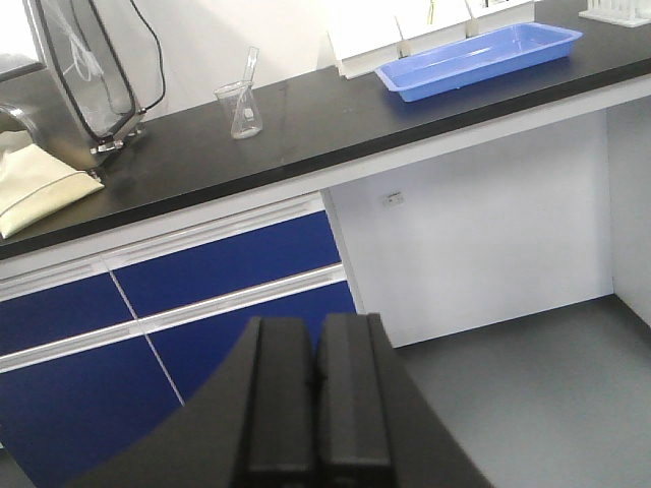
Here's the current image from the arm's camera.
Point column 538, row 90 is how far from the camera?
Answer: 76.9 cm.
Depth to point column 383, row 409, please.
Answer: 8.3 cm.
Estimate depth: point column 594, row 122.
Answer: 116.5 cm.
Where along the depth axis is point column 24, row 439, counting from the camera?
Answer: 103.2 cm.
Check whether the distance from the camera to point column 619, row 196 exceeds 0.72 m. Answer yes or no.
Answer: Yes.
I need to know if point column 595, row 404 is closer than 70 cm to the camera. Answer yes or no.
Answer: No.
